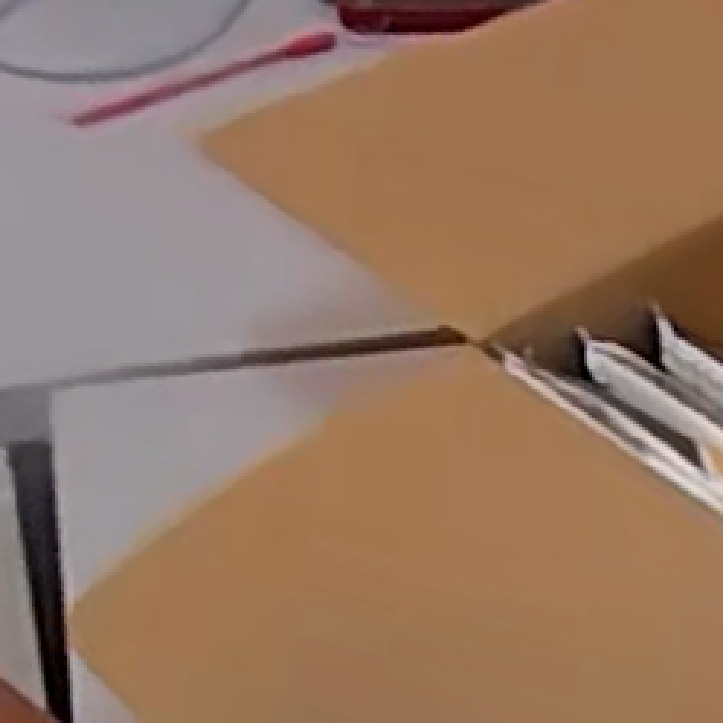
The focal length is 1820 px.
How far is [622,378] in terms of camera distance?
49.6 centimetres

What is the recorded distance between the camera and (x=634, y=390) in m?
0.491

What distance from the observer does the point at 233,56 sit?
0.870 meters

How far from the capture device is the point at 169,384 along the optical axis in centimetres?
65.4

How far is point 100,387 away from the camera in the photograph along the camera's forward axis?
660 mm

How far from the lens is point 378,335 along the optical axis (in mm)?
652

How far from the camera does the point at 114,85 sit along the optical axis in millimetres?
833

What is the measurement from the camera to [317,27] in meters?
0.878

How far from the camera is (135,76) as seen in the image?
0.848 metres
